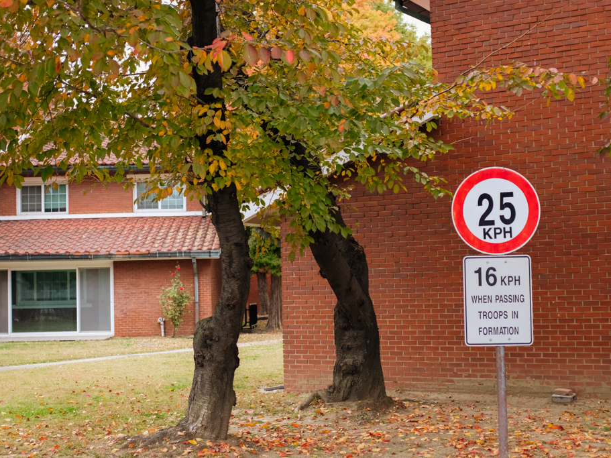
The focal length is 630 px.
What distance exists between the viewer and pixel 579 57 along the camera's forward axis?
912 cm

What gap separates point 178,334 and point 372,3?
45.6 feet

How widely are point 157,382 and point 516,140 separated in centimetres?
786

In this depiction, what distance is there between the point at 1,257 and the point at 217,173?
17498 millimetres

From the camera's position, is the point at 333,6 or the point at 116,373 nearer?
the point at 333,6

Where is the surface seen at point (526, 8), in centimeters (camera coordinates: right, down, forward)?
(335, -334, 942)

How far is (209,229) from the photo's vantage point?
73.3 feet

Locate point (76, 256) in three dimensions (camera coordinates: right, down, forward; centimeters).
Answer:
(-764, 92, 2106)

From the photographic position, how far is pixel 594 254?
29.0ft

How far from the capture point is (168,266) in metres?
22.0

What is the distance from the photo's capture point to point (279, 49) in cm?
433

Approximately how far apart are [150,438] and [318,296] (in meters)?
4.25

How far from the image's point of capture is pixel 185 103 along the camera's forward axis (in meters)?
6.15

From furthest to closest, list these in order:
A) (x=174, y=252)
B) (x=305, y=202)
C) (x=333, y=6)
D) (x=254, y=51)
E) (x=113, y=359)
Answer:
(x=174, y=252) → (x=113, y=359) → (x=333, y=6) → (x=305, y=202) → (x=254, y=51)

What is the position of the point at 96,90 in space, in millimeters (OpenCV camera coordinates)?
(-1915, -1275, 5800)

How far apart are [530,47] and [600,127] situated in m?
1.60

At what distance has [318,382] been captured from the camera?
10.1m

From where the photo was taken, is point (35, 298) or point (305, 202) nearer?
point (305, 202)

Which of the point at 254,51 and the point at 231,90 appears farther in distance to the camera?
the point at 231,90

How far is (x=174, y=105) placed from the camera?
20.0ft

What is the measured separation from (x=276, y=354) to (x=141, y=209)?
9.67 meters

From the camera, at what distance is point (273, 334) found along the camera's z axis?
23456mm

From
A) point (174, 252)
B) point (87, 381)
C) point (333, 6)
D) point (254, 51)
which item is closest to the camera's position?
point (254, 51)
